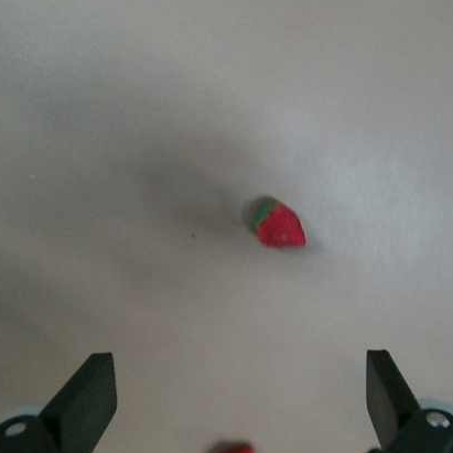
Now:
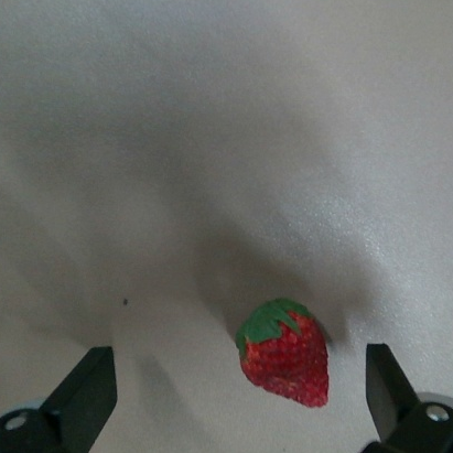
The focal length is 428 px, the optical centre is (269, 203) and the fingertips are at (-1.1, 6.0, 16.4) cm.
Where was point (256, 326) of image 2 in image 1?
[259, 216]
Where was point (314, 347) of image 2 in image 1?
[290, 217]
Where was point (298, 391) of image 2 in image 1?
[287, 240]
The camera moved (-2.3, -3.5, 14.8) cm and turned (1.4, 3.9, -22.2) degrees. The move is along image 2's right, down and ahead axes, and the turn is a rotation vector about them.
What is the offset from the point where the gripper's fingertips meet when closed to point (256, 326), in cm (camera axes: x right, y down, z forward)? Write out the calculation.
Same point in image 1: (259, 216)
Lens distortion: small
Corrected for the turn = (259, 216) rotated by (-1.4, -3.9, 22.2) degrees = (224, 216)
Disparity in y = 216 - 326 = -110 px
Pixels from centre = 216 - 203 = 13 px
Depth = (focal length · move down - pixels from centre · move ahead) / disparity = (428 · (-3.5) - 13 · 14.8) / (-110) = (-1498 - 192.4) / (-110) = -1690.4 / (-110) = 15.4 cm
Right of the camera = (x - centre x) · depth / focal length = (256 - 269) · 15.4 / 428 = -0.5 cm
Down from the camera = (y - centre y) · depth / focal length = (326 - 203) · 15.4 / 428 = 4.4 cm
From the fingertips = (right, down, depth) - fingertips = (-0.5, 4.4, 15.4) - (-1.1, 6.0, 16.4) = (0.6, -1.6, -1.0) cm
Would the fingertips close on that exact spot? maybe
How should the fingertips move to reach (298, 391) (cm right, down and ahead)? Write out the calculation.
Same point in image 1: (287, 240)
Lens distortion: small
Corrected for the turn = (287, 240) rotated by (-1.4, -3.9, 22.2) degrees = (241, 249)
Disparity in y = 249 - 391 = -142 px
Pixels from centre = 249 - 203 = 46 px
Depth = (focal length · move down - pixels from centre · move ahead) / disparity = (428 · (-3.5) - 46 · 14.8) / (-142) = (-1498 - 680.8) / (-142) = -2178.8 / (-142) = 15.3 cm
Right of the camera = (x - centre x) · depth / focal length = (298 - 269) · 15.3 / 428 = 1.0 cm
Down from the camera = (y - centre y) · depth / focal length = (391 - 203) · 15.3 / 428 = 6.7 cm
From the fingertips = (right, down, depth) - fingertips = (1.0, 6.7, 15.3) - (-1.1, 6.0, 16.4) = (2.1, 0.7, -1.1) cm
Would the fingertips close on that exact spot? maybe
